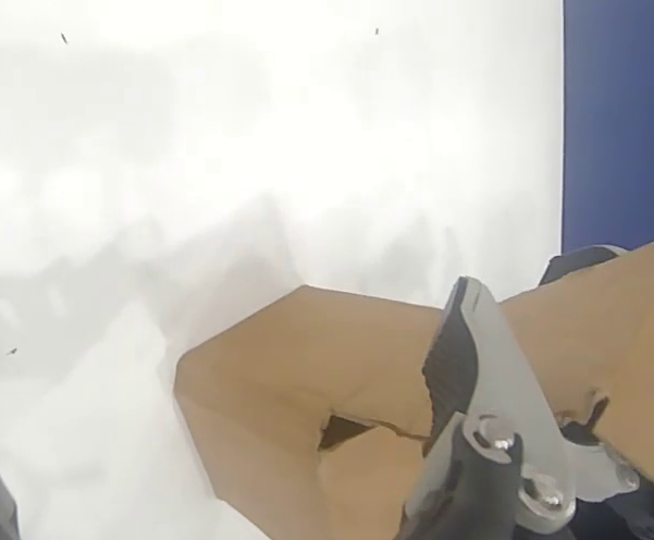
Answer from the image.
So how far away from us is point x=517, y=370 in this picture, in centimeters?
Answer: 11.0 centimeters
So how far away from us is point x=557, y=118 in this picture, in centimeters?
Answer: 45.6 centimeters
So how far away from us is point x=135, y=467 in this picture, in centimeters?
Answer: 20.7 centimeters
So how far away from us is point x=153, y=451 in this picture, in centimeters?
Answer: 21.2 centimeters
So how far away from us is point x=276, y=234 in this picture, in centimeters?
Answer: 25.0 centimeters
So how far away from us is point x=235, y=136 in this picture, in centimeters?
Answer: 22.6 centimeters
